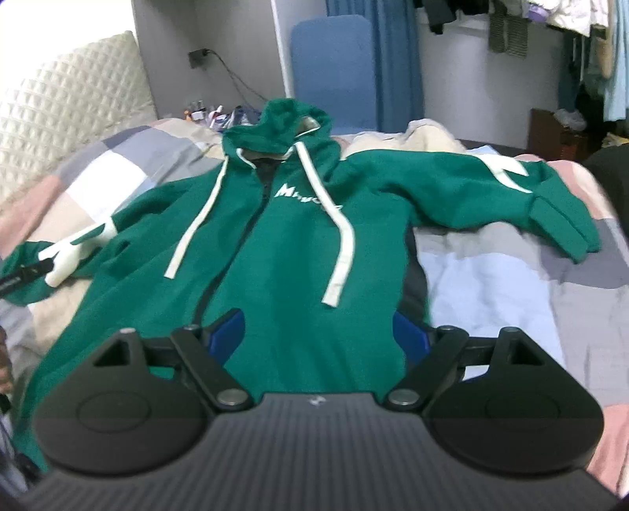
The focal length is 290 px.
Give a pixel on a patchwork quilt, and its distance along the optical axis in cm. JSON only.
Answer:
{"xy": [491, 267], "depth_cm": 30.0}

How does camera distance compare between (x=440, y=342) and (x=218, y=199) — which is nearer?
(x=440, y=342)

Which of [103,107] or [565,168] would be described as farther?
[103,107]

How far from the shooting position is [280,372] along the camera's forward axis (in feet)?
0.753

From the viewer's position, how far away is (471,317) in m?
0.275

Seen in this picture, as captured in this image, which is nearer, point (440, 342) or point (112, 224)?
point (440, 342)

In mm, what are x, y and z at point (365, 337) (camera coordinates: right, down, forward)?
(40, 77, 244)

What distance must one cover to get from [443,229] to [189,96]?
54.98 inches

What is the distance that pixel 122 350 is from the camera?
0.242 feet

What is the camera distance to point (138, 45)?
0.852 m

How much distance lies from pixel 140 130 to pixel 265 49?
0.820 metres

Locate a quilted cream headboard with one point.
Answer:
(59, 130)

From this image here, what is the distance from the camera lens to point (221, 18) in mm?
1088

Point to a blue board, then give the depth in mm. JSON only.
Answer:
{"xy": [334, 70], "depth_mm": 1197}

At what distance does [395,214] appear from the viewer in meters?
0.332

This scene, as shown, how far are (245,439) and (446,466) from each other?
0.119 ft

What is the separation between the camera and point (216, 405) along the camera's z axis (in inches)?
2.17

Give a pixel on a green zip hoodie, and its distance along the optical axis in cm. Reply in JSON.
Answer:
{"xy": [298, 244], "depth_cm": 35.1}

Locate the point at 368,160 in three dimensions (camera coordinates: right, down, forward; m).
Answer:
(0.069, -0.122, 0.396)

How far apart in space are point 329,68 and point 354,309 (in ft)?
4.244

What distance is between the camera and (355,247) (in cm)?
31.7
